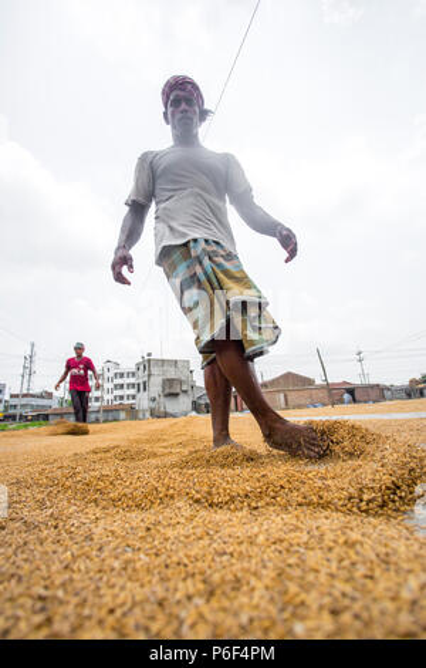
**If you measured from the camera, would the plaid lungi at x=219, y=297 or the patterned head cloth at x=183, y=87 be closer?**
the plaid lungi

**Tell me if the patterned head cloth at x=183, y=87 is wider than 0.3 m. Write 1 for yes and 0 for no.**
0

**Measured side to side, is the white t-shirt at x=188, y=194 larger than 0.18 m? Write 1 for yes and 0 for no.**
1

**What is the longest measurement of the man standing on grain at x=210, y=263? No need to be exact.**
1.6 m

